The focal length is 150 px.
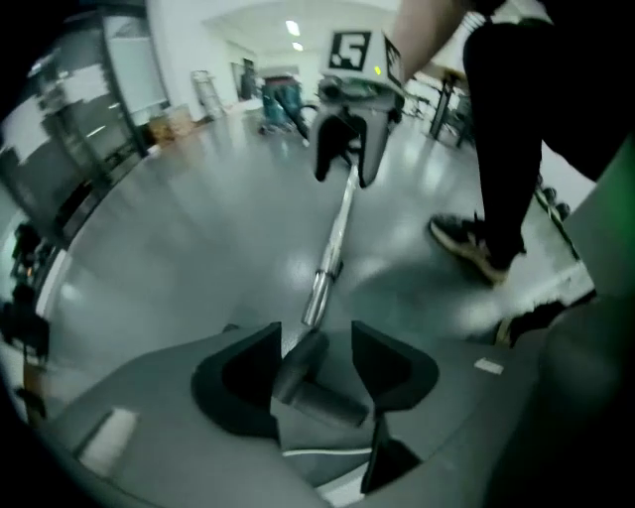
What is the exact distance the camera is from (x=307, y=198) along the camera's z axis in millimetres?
456

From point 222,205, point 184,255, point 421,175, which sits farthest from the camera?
point 421,175

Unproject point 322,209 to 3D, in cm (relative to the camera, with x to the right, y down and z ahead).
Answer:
(1.4, -11.7, 42.9)

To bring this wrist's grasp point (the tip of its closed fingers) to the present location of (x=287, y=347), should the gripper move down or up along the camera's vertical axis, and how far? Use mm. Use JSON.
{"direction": "down", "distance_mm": 120}

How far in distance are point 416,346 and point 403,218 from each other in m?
0.349

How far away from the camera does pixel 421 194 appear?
49.8 cm

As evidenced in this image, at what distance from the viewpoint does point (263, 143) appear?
787mm

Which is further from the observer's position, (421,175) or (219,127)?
(219,127)

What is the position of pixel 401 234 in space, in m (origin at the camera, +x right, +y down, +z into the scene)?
(0.232, -0.042, 0.384)

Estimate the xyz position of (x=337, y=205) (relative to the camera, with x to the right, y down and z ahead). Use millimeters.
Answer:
(60, -134, 441)

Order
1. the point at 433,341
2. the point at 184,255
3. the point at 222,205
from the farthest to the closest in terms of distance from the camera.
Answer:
the point at 222,205, the point at 184,255, the point at 433,341

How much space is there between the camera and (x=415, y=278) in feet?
1.035

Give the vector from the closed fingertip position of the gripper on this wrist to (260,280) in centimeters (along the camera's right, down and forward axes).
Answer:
(-13.1, 1.2, 19.3)

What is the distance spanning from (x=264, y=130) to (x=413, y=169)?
1.011 metres

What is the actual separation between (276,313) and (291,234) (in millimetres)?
193

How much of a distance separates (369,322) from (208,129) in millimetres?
2661

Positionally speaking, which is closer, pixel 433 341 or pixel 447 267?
pixel 433 341

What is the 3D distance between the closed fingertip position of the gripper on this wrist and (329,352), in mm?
179

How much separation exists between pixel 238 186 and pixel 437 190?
2.716ft

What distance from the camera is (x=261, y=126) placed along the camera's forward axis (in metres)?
0.861

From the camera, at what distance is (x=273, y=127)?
861 millimetres

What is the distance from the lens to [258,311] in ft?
0.877

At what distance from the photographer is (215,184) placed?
524mm

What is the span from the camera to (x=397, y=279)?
314 millimetres

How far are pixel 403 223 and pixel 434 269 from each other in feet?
0.517

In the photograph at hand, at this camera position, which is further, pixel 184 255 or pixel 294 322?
pixel 184 255

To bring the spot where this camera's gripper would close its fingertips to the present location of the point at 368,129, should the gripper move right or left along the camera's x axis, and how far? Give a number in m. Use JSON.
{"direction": "right", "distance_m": 0.050}
